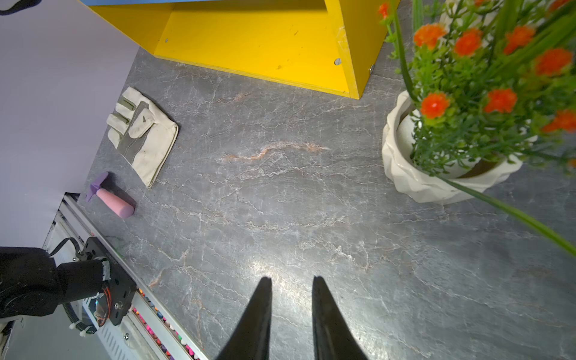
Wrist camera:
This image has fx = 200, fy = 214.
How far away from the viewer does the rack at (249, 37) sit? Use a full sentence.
The rack at (249, 37) is at a depth of 13.4 in.
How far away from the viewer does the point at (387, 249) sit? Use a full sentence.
The point at (387, 249) is at a depth of 8.3 in.
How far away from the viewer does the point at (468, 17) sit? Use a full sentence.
The point at (468, 17) is at a depth of 3.5 in.
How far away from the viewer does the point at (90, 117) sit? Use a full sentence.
The point at (90, 117) is at a depth of 19.7 in.
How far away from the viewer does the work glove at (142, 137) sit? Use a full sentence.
The work glove at (142, 137) is at a depth of 17.0 in.
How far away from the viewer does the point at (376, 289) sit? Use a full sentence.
The point at (376, 289) is at a depth of 8.2 in.
